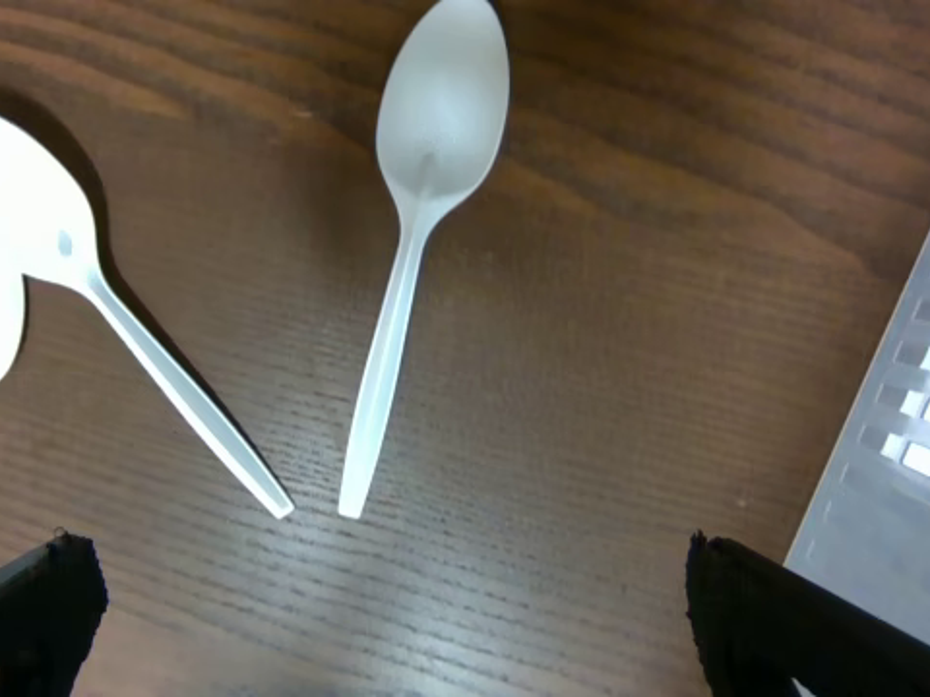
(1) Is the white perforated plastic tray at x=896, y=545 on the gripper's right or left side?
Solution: Right
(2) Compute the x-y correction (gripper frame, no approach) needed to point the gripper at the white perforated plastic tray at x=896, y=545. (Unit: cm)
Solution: Right: 14.4 cm, down: 5.4 cm
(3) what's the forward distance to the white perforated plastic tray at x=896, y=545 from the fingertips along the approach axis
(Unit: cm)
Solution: 6.3 cm
